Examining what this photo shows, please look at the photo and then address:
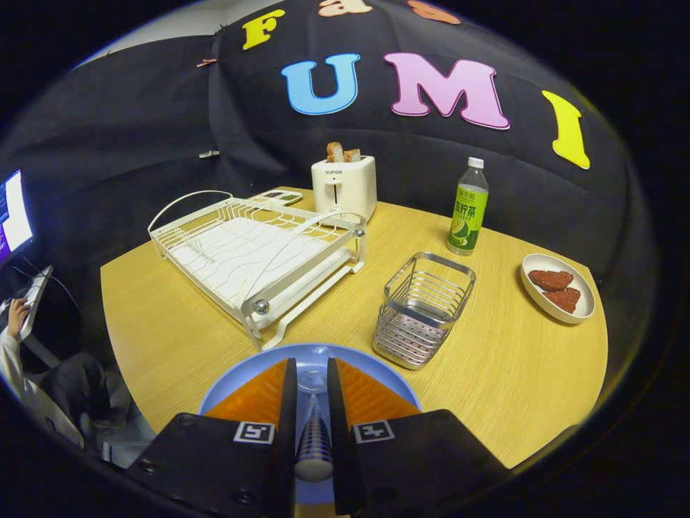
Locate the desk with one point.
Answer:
(495, 373)

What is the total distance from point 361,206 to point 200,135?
0.89 metres

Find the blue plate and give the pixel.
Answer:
[236,385]

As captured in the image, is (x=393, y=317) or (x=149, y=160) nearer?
(x=393, y=317)

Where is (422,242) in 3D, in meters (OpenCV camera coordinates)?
(0.162, -0.039, 0.474)

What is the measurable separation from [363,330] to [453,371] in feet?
0.41

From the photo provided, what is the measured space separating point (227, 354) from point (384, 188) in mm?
667

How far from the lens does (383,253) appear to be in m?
0.43

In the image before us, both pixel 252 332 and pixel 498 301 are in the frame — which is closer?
pixel 252 332

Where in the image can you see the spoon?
(313, 439)

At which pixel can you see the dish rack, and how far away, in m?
(258, 252), 0.419 m

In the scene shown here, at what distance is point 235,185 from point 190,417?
1.13 meters

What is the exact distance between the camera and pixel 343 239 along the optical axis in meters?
0.33

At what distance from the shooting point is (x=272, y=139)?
0.79 metres

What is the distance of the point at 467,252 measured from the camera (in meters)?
0.42

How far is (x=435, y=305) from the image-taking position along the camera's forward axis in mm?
292

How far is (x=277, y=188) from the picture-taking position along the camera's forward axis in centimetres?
86.9

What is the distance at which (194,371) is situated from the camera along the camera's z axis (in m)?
0.21

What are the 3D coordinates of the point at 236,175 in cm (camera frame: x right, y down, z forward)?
(-49.2, -45.7, 95.0)

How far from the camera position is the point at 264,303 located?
0.739 ft

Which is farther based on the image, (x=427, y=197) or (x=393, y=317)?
(x=427, y=197)
